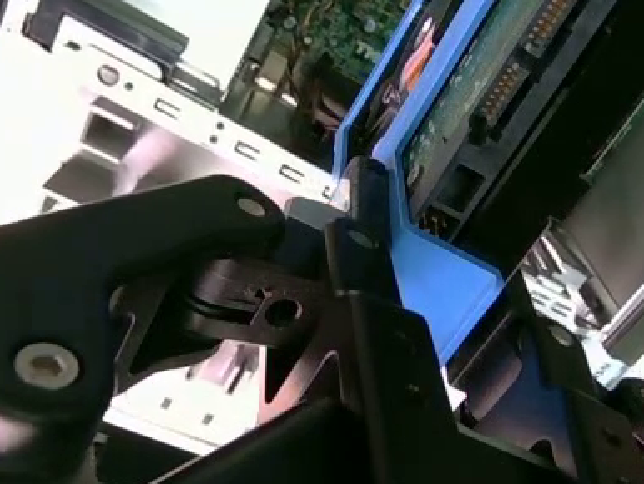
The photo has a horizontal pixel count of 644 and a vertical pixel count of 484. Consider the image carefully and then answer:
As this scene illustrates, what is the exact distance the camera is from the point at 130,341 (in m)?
0.097

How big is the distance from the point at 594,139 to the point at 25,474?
11.1cm

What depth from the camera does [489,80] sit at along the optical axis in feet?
0.427

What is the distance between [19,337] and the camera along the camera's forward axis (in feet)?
0.235

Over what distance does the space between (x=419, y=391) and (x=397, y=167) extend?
82 millimetres

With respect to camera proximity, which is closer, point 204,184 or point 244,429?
point 204,184

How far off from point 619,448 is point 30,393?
3.01 inches

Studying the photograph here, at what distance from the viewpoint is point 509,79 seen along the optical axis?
0.128 meters

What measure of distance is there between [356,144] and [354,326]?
13.6cm

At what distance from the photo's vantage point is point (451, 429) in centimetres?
8.0

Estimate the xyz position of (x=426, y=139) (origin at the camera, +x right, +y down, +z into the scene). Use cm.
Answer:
(2.5, -2.4, 15.4)

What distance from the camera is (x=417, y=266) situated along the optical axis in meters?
0.132

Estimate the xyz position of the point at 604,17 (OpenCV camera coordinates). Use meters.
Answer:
(0.052, -0.041, 0.119)

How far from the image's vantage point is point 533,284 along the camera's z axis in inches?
12.85

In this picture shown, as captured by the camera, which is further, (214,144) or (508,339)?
(214,144)

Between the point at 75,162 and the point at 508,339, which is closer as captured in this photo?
the point at 508,339

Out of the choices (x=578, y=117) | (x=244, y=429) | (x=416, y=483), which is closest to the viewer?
(x=416, y=483)

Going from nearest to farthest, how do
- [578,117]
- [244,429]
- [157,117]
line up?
[578,117], [157,117], [244,429]

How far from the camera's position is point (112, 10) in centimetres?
28.5

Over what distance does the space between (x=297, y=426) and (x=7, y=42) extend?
0.262 meters

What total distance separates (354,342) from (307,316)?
2.5 centimetres

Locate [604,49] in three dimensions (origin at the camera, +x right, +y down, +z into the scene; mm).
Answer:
(53, -36, 121)

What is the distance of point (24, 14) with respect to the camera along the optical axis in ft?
0.917
